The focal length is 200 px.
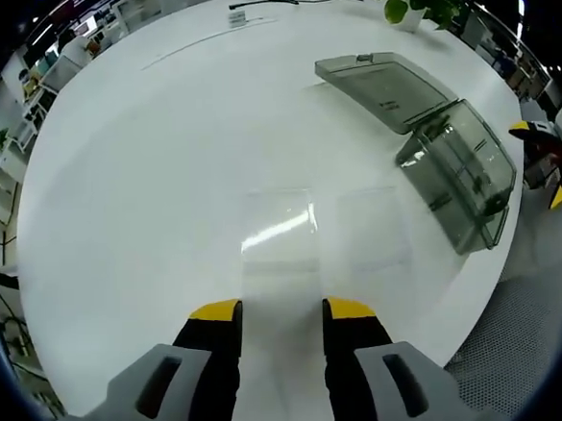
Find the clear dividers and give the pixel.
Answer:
[279,228]

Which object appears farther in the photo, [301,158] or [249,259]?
[301,158]

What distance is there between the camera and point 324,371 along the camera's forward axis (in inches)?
4.19

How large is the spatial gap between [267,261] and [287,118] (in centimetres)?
12.9

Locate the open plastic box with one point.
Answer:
(459,169)

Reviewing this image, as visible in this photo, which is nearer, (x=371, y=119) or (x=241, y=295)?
(x=241, y=295)

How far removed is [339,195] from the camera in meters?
0.150

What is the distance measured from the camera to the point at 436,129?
17.1cm

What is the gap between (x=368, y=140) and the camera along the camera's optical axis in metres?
0.169

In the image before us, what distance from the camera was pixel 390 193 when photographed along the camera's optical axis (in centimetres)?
15.1

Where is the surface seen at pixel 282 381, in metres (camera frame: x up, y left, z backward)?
(-0.119, -0.001, -0.104)

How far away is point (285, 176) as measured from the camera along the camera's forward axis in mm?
156

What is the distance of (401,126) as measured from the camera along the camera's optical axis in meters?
0.131

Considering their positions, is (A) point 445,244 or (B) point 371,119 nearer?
(A) point 445,244

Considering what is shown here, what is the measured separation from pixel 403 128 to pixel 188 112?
8.16 inches

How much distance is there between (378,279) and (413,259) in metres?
0.037

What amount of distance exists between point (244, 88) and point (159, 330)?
24.6 centimetres

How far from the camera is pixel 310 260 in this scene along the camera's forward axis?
0.134m

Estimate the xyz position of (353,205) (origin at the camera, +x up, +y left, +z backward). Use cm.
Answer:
(0.4, -5.5, -14.8)
